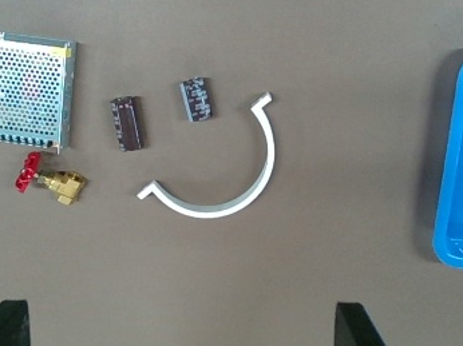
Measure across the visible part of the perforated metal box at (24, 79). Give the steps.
Physical size ≈ 12.3 cm
Edge pixels: (20, 143), (28, 36)
Size in pixels = √((28 − 20)² + (143 − 36)²) = 107 px
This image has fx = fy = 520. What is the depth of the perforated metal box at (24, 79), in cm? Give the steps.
Distance from the camera = focal length × physical size / size in pixels = 520 × 12.3 / 107 = 59.8 cm
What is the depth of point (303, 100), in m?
0.615
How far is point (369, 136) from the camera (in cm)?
62.1
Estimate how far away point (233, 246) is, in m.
0.659
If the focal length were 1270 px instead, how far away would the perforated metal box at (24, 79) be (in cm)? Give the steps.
Distance from the camera = focal length × physical size / size in pixels = 1270 × 12.3 / 107 = 146.0 cm
